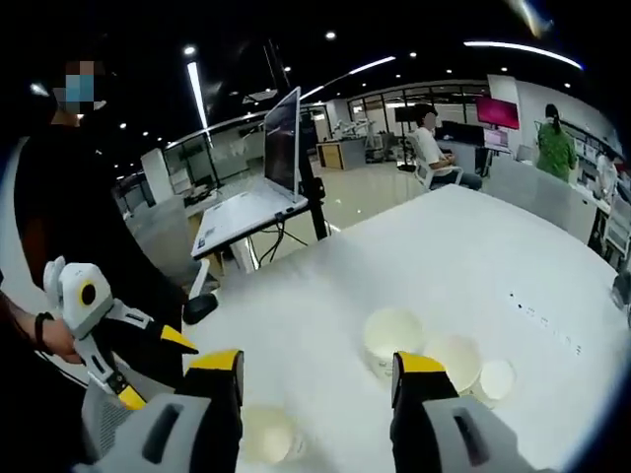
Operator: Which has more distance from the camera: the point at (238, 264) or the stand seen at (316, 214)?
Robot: the point at (238, 264)
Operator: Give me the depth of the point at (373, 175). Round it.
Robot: 3.76 m
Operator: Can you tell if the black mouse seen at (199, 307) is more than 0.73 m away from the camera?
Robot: no
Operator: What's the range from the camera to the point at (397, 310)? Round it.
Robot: 0.24 m
